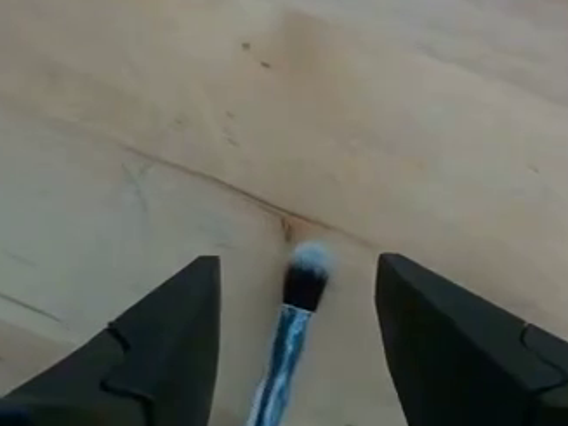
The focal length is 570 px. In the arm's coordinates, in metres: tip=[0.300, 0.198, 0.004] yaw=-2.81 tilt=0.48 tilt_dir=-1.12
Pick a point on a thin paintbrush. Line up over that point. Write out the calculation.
Thin paintbrush: pixel (287, 345)
Where the gripper would land: (309, 277)
Offset right in the image ≈ -0.005 m
Offset up in the image ≈ -0.014 m
Image right, in the arm's axes = (cos(yaw), sin(yaw)) = (cos(-2.81), sin(-2.81)) = (-0.946, -0.326)
Image up, in the arm's axes = (-sin(yaw), cos(yaw)) = (0.326, -0.946)
Move = offset right × image right + offset up × image up = -0.005 × (-0.946, -0.326) + (-0.014) × (0.326, -0.946) = (0.000, 0.015) m
Target = tip + move = (0.300, 0.198) + (0.000, 0.015) = (0.300, 0.213) m
Distance to move = √(0.000² + 0.015²) = 0.015 m
Lined up already (within 0.02 m)? 0.015 < 0.02, so yes
